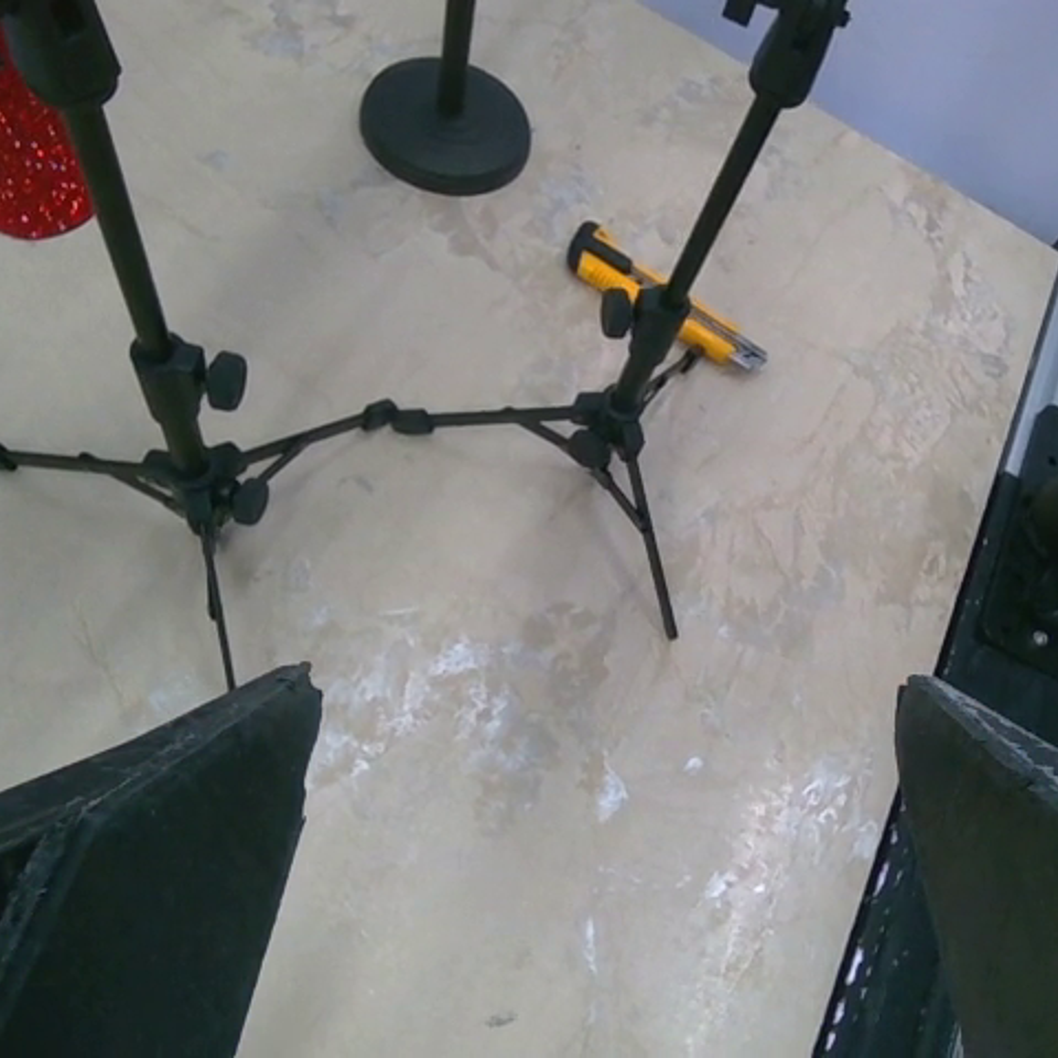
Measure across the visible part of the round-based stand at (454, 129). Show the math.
Physical size: about 10.7 cm
Opposite edges: (362, 108), (530, 147)
Size in the image = sqrt((530 - 362)^2 + (147 - 108)^2) = 172 px
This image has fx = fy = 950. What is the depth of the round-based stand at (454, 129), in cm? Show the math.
Distance from the camera = focal length * physical size / size in the image = 950 * 10.7 / 172 = 59.1 cm
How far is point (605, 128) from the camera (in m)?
0.668
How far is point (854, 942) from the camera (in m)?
0.474
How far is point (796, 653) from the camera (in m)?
0.535
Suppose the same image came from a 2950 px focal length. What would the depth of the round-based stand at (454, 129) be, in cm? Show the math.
Distance from the camera = focal length * physical size / size in the image = 2950 * 10.7 / 172 = 183.5 cm
